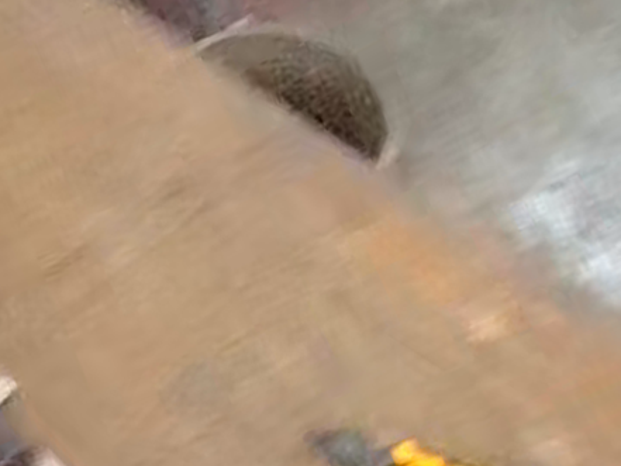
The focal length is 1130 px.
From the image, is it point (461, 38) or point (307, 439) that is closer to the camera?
point (307, 439)

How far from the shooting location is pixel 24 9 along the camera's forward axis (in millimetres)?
925

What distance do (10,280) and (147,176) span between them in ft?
0.426

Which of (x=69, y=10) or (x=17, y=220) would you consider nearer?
(x=17, y=220)

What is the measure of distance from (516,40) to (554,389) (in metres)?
1.104

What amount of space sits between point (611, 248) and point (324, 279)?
1.040 meters

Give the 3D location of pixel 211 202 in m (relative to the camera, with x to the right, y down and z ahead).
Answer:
(-0.073, -0.023, 0.837)

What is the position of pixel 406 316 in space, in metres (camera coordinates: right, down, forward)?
(0.066, 0.058, 0.799)

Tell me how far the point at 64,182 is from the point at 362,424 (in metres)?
0.282

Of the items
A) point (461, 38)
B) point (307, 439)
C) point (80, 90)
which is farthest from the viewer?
point (461, 38)

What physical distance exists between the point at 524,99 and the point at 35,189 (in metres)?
1.105

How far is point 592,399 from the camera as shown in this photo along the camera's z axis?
767 mm

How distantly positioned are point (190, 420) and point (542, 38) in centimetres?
120.7

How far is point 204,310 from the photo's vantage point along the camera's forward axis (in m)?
0.795

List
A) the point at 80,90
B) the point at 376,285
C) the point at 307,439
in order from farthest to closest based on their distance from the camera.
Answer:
the point at 80,90, the point at 376,285, the point at 307,439

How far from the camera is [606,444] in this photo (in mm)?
746

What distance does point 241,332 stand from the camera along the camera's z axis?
31.05 inches

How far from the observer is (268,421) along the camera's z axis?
74.9 centimetres

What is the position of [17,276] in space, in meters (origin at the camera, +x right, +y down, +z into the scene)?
(-0.202, 0.030, 0.769)

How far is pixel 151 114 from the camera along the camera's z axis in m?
0.866

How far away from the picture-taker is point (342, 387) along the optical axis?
30.03 inches

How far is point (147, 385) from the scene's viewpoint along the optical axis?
2.481 ft
